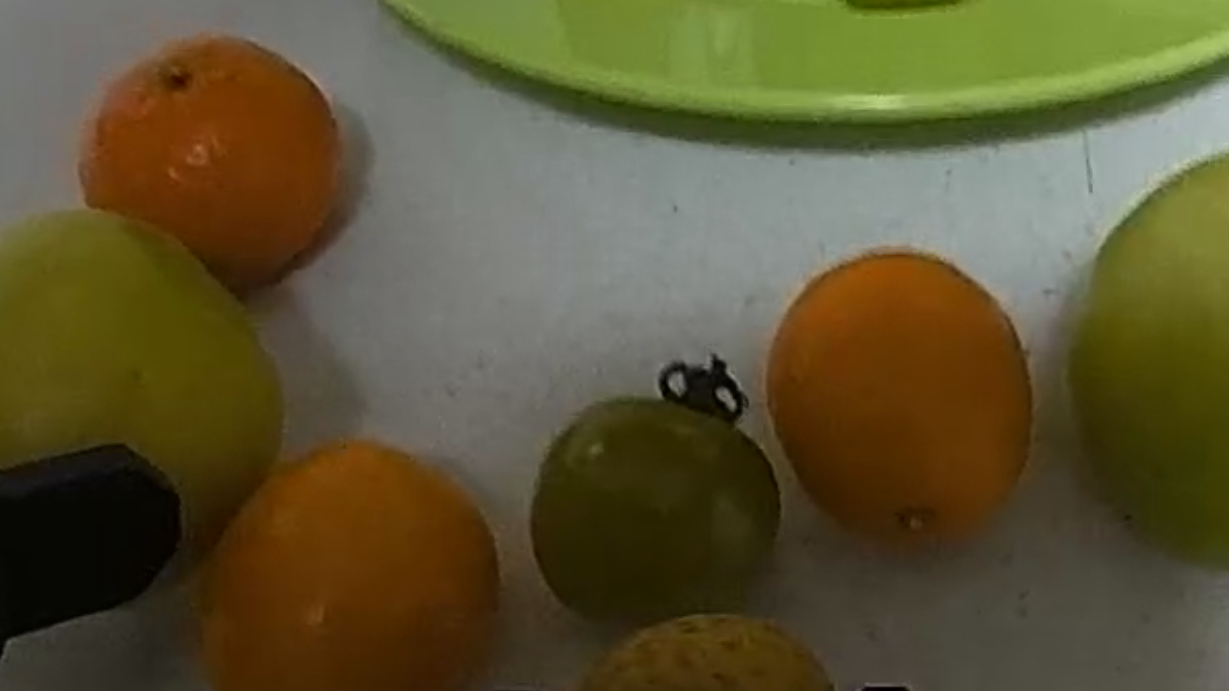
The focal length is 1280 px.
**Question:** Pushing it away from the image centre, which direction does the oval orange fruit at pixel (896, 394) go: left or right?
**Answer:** right

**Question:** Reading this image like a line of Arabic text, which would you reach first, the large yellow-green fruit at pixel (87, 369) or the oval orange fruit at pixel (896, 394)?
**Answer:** the oval orange fruit

